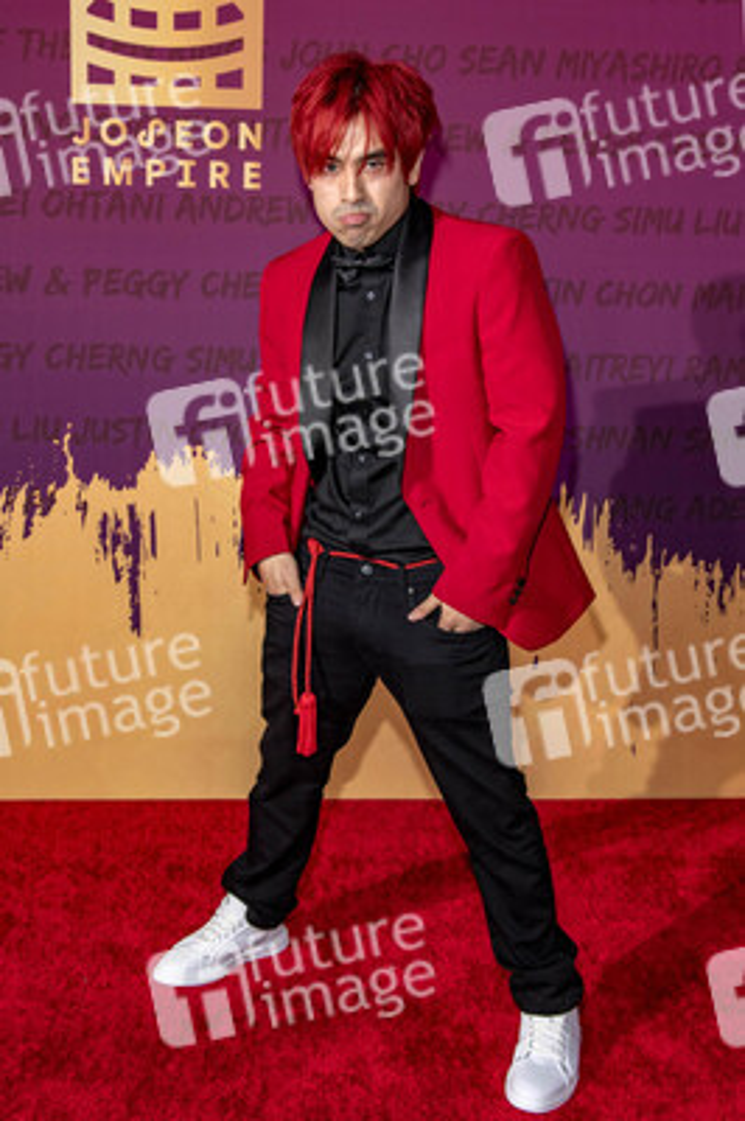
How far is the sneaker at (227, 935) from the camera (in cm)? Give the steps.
Opposite edges: (157, 984), (242, 902)
Actual span parallel to the image plane ≈ 22.9 cm
Span in the image = sqrt((242 - 157)^2 + (984 - 902)^2) = 118 px
Focal length ≈ 1250 px
Distance = focal length * actual span / span in the image = 1250 * 22.9 / 118 = 242.6 cm
